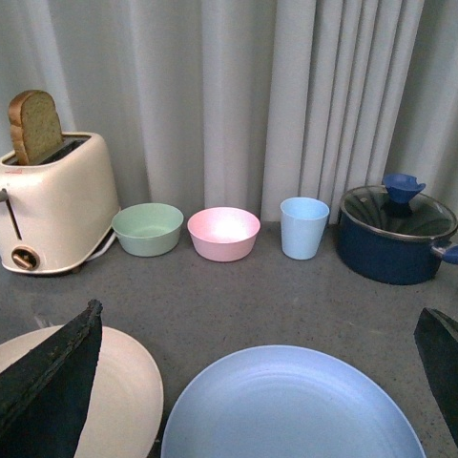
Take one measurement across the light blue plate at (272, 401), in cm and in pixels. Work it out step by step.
Real size ≈ 20.7 cm
Edges: (177, 401), (392, 401)
Size in pixels = 392 - 177 = 215 px
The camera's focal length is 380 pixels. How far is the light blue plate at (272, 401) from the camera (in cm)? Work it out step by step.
Depth = focal length × real size / size in pixels = 380 × 20.7 / 215 = 36.6 cm
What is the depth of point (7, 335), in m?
0.472
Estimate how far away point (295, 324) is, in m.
0.495
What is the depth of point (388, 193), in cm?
57.5
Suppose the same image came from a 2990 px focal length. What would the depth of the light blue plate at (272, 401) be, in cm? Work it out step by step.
Depth = focal length × real size / size in pixels = 2990 × 20.7 / 215 = 287.9 cm
